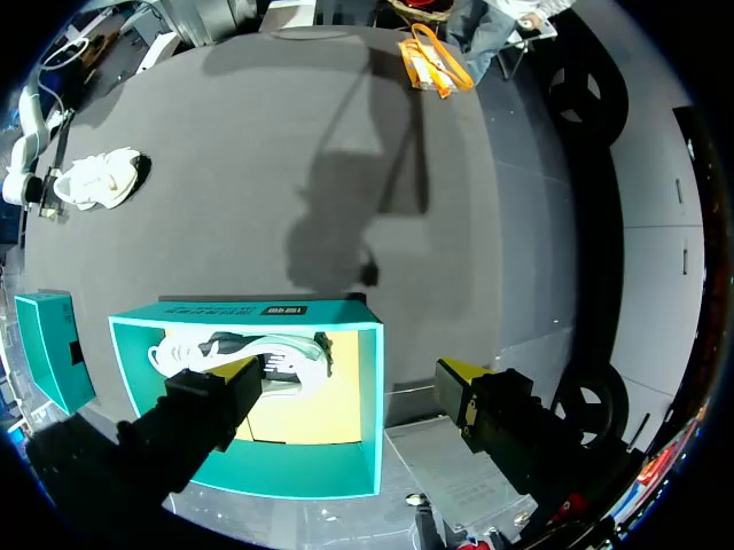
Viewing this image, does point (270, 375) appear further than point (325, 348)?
No

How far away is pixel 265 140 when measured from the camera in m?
0.345

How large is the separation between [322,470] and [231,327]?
301 mm

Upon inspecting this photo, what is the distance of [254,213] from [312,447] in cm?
43.0

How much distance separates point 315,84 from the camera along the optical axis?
0.347 meters

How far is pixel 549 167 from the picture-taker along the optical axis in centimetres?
128.8

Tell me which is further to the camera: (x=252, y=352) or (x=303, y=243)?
(x=303, y=243)

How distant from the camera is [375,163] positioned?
37.1 cm

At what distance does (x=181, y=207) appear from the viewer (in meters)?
0.332

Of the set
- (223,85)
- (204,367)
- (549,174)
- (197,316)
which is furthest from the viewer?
(549,174)

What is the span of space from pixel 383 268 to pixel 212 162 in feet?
1.145

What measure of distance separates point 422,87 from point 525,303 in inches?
58.18

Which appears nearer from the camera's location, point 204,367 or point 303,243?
point 204,367

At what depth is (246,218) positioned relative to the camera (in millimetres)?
350

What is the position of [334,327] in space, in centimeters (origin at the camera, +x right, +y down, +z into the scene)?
(-2.3, 5.4, 23.5)

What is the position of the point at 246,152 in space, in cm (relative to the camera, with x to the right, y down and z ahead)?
(-18.7, -20.2, 34.2)

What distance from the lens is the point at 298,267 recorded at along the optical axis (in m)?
0.365

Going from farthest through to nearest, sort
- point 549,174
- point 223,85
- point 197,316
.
point 549,174, point 223,85, point 197,316

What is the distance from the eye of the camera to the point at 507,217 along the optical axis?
125.5 centimetres

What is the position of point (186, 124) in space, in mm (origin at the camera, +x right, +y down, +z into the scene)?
(-334, -291, 319)

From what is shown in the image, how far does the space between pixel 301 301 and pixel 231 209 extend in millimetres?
190

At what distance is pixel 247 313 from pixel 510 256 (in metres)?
1.474

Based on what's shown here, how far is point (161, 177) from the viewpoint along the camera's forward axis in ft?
1.051
